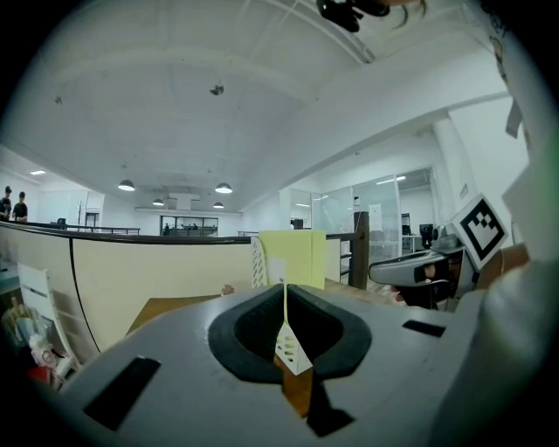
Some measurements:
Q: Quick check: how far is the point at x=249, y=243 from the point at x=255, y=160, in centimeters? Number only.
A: 389.4
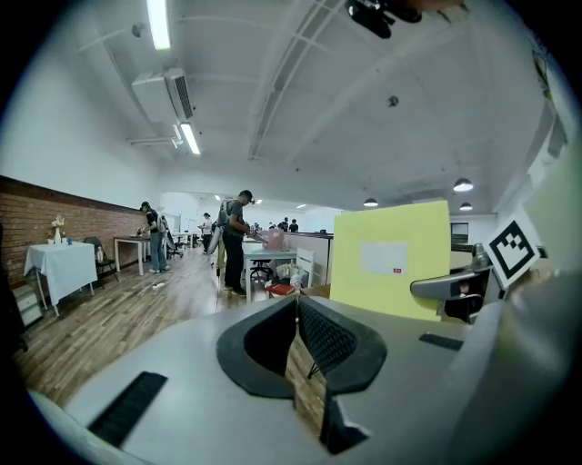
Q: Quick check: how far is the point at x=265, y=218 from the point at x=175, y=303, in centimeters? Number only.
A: 422.0
